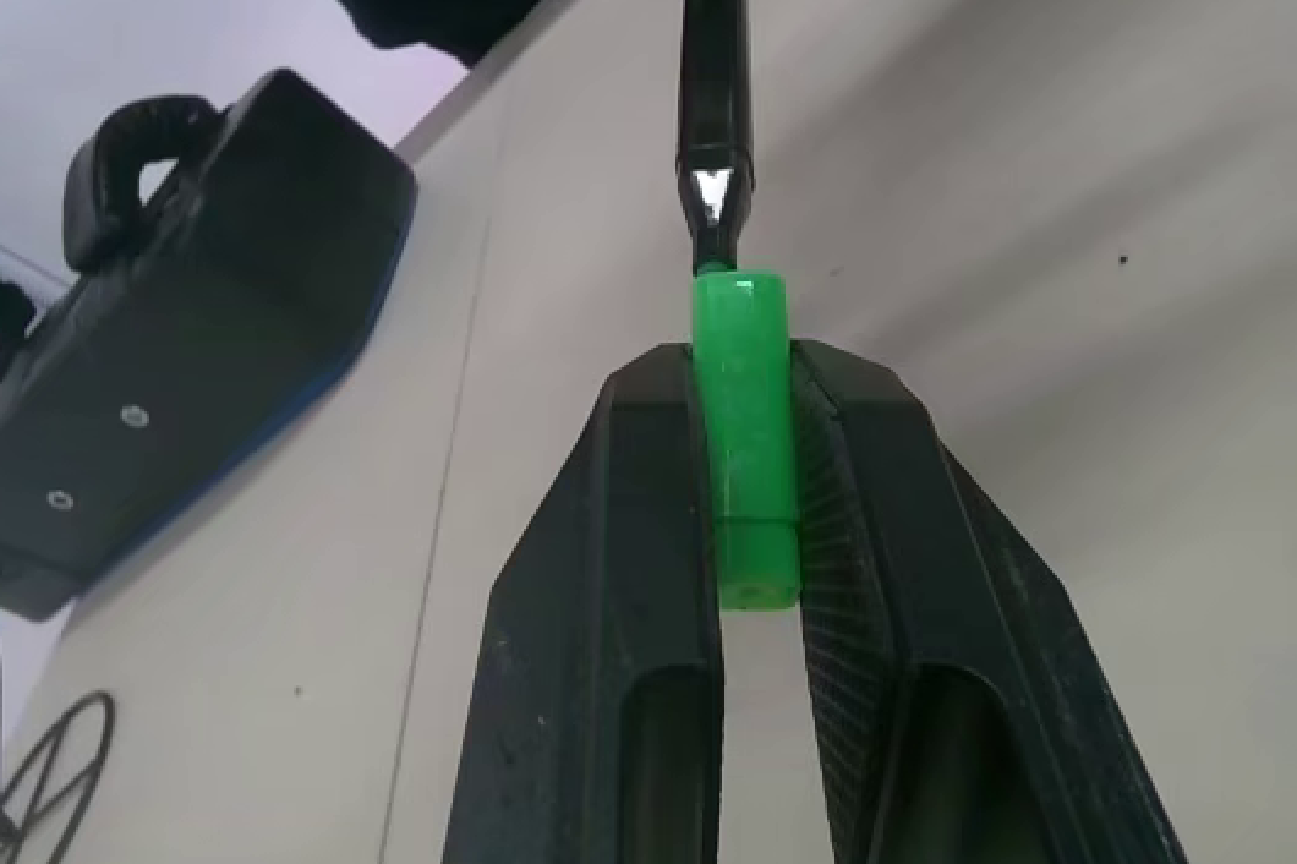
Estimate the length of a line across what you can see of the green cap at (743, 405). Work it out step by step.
Actual size ≈ 3.3 cm
Endpoints: (736, 269), (755, 611)
Size in pixels = √((755 − 736)² + (611 − 269)²) = 343 px
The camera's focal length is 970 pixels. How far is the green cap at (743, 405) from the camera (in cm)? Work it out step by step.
Depth = focal length × actual size / size in pixels = 970 × 3.3 / 343 = 9.3 cm
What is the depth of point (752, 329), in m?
0.094
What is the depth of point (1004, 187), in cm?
22.1
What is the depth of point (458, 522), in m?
0.324
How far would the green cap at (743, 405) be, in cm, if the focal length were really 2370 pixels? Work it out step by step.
Depth = focal length × actual size / size in pixels = 2370 × 3.3 / 343 = 22.8 cm
